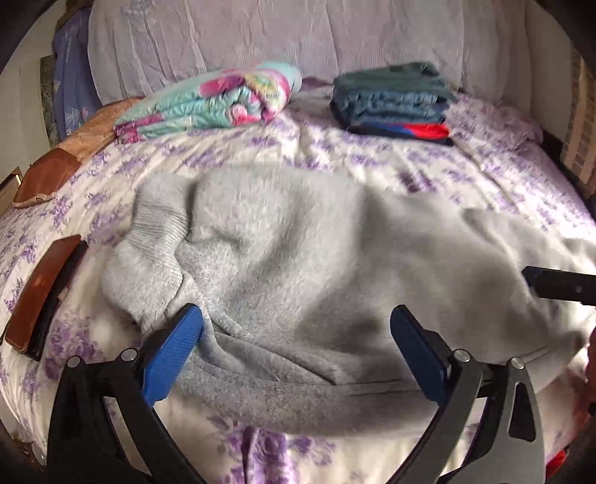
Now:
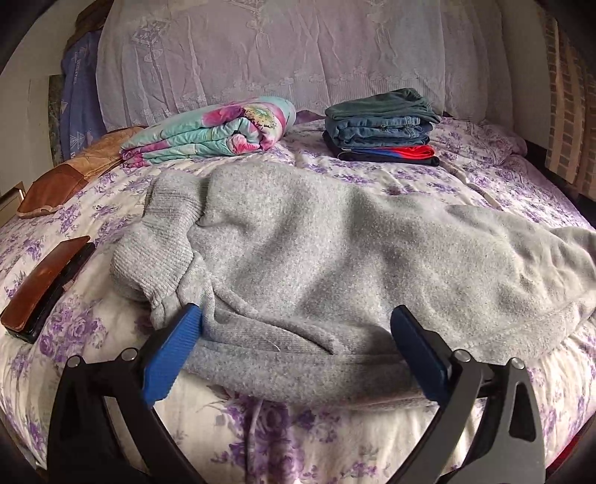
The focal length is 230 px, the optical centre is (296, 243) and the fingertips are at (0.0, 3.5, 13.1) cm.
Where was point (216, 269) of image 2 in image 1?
[208, 291]
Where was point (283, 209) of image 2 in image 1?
[282, 219]
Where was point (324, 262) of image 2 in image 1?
[330, 278]
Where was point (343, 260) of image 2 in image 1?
[351, 275]
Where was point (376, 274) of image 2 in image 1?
[385, 294]
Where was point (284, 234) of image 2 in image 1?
[283, 250]
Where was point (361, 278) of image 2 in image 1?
[368, 299]
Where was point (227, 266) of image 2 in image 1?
[220, 285]
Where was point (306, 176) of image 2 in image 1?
[310, 178]
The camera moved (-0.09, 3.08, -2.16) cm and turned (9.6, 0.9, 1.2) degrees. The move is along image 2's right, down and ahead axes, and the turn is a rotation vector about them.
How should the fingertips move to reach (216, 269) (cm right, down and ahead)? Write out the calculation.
Match in image 1: (208, 291)
Lens distortion: small
Without the rotation = (208, 291) rotated by (-9.6, -0.9, -1.2) degrees = (201, 336)
Shift in y = 336 - 269 = 67 px
Pixels from centre = 336 - 243 = 93 px
Depth = (focal length * move down - pixels from centre * move ahead) / shift = (230 * 3.08 - 93 * (-2.16)) / 67 = (708.4 - (-200.88)) / 67 = 909.28 / 67 = 13.6 cm
Right of the camera ~ -5.0 cm
Down from the camera ~ 1.6 cm
Offset = (right, down, depth) - fingertips = (-5.0, 1.6, 13.6) - (0.0, 3.5, 13.1) = (-5.0, -1.9, 0.5) cm
Between the fingers? maybe
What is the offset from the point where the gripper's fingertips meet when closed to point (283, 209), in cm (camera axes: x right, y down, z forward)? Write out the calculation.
Match in image 1: (282, 219)
Lens distortion: small
Without the rotation = (282, 219) rotated by (-9.6, -0.9, -1.2) degrees = (278, 258)
Shift in y = 258 - 209 = 49 px
Pixels from centre = 258 - 243 = 15 px
Depth = (focal length * move down - pixels from centre * move ahead) / shift = (230 * 3.08 - 15 * (-2.16)) / 49 = (708.4 - (-32.4)) / 49 = 740.8 / 49 = 15.1 cm
Right of the camera = (x - centre x) * depth / focal length = (283 - 296) * 15.1 / 230 = -0.9 cm
Down from the camera = (y - centre y) * depth / focal length = (209 - 243) * 15.1 / 230 = -2.2 cm
Offset = (right, down, depth) - fingertips = (-0.9, -2.2, 15.1) - (0.0, 3.5, 13.1) = (-0.9, -5.7, 2.0) cm
Between the fingers? no
